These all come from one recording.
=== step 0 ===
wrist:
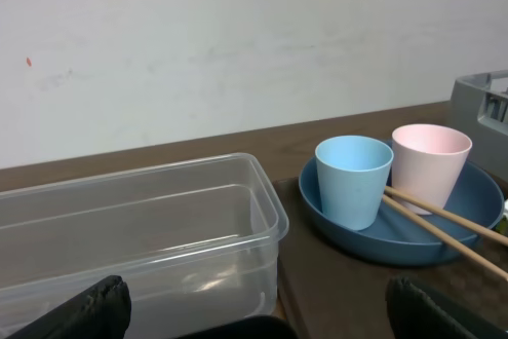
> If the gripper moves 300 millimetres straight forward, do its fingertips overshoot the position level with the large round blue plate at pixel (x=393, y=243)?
Yes
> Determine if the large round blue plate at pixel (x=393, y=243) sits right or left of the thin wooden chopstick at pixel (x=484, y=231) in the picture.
Left
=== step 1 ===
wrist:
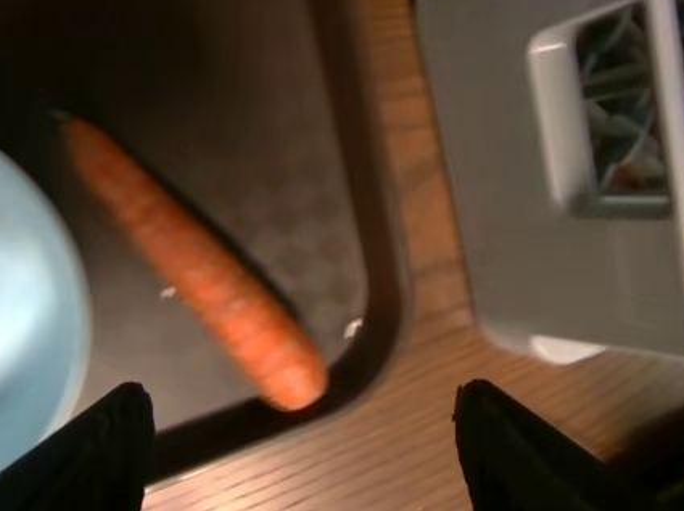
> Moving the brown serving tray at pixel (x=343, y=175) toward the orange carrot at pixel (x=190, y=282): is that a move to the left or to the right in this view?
Left
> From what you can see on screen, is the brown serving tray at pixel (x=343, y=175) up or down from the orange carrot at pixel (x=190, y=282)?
Up
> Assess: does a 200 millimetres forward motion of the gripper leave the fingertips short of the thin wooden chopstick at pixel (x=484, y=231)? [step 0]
No
